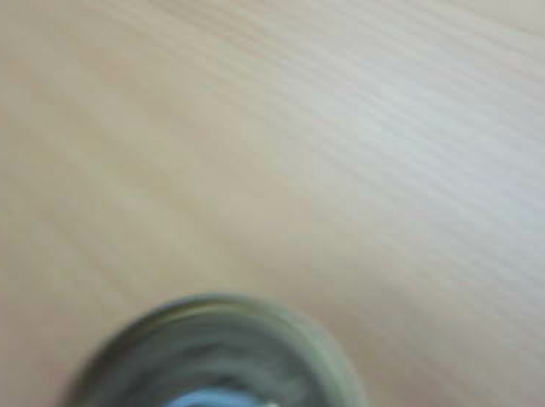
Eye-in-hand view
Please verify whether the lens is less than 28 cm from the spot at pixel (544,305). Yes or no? yes
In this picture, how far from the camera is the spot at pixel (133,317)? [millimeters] 169
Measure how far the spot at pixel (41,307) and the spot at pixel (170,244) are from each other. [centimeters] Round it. 4
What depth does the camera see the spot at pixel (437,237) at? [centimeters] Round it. 17
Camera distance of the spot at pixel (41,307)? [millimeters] 173
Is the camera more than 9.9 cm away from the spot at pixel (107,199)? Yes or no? yes
